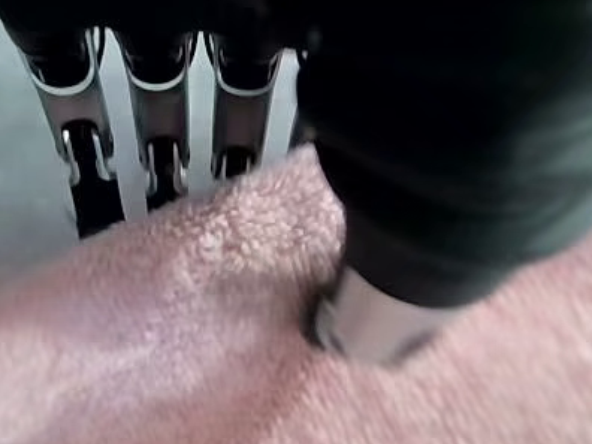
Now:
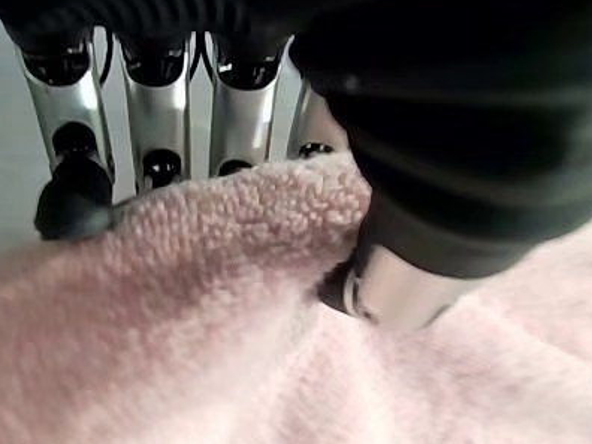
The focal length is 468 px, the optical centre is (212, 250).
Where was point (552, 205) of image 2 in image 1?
on the gripper
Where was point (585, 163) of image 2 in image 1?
on the gripper
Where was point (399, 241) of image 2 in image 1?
on the gripper
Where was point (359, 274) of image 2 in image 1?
on the gripper
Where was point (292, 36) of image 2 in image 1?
on the gripper
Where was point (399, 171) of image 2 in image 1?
on the gripper
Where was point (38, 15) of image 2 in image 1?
on the gripper
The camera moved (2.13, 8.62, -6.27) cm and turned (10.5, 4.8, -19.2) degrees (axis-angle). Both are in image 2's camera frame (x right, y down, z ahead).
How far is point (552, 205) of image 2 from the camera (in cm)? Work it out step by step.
Same point in image 1: it moves with the camera, so can't triangulate
Depth by eye ≈ 6.8 cm
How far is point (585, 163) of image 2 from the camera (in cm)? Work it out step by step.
Same point in image 1: it moves with the camera, so can't triangulate
Depth by eye ≈ 6.1 cm
